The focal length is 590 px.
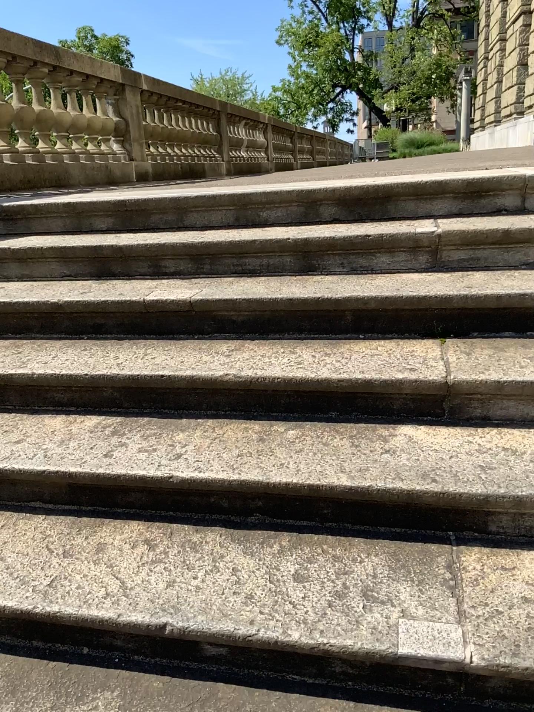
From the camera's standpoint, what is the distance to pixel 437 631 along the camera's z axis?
1.09m

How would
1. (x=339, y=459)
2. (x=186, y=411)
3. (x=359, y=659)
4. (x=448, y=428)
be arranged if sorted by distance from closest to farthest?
(x=359, y=659) → (x=339, y=459) → (x=448, y=428) → (x=186, y=411)

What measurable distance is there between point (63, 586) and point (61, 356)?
0.81 m

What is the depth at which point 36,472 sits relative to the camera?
5.14 ft

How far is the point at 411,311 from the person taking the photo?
6.18ft

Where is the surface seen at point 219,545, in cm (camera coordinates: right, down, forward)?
(-11, 46, 138)

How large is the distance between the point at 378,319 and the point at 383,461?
24.4 inches

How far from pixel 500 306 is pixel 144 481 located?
1.18 m

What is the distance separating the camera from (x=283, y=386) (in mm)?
1653

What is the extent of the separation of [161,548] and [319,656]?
44 cm

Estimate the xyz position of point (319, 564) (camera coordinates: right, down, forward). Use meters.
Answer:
(0.12, 0.47, 1.29)

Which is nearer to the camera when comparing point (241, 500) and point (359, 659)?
point (359, 659)

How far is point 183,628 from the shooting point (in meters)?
1.19

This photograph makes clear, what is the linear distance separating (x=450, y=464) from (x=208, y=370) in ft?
2.34

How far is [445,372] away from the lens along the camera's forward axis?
1561 millimetres

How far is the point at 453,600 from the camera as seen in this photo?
45.9 inches

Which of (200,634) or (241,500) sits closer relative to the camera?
(200,634)

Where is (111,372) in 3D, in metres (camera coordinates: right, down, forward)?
(-0.46, 0.07, 1.76)

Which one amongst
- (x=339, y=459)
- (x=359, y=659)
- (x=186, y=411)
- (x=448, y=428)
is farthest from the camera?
(x=186, y=411)

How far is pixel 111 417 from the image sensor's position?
1775 millimetres

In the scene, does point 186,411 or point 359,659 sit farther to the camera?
point 186,411

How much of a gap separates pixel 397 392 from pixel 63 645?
1.01m

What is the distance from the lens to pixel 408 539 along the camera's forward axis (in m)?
1.36
